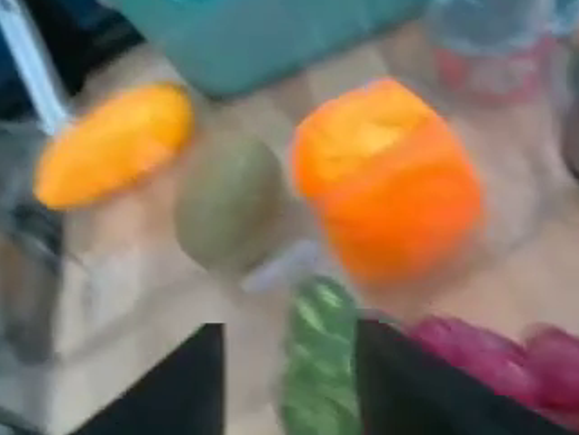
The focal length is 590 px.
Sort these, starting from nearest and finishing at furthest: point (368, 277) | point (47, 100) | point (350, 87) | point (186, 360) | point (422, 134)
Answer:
1. point (186, 360)
2. point (422, 134)
3. point (368, 277)
4. point (350, 87)
5. point (47, 100)

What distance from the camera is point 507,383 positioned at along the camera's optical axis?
0.503 feet

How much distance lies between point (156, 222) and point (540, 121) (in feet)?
0.705

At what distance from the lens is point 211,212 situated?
0.916 feet

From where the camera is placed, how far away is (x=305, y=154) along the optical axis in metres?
0.233

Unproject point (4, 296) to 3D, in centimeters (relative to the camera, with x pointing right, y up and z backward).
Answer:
(-15.0, -4.1, -29.7)

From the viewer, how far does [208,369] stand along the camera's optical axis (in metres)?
0.083

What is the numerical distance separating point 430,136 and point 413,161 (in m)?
0.012

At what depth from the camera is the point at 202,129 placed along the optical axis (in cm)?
39.8

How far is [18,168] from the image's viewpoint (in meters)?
0.359

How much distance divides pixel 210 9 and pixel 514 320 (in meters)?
0.234

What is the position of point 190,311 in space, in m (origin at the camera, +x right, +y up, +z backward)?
(-0.051, -0.048, -0.298)

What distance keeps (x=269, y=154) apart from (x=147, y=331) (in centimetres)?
11.2

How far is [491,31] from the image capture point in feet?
0.992

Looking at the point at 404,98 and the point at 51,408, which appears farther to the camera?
the point at 51,408

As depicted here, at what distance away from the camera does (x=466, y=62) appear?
0.297 meters

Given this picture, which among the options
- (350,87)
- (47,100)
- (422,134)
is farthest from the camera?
(47,100)

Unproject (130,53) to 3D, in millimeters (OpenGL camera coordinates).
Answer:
(-145, 148, -534)

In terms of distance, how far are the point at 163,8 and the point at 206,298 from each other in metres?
0.170

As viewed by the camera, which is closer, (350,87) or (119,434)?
(119,434)

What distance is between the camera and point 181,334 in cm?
29.1

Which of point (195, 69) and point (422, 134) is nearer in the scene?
point (422, 134)

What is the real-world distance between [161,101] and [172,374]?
1.048 ft
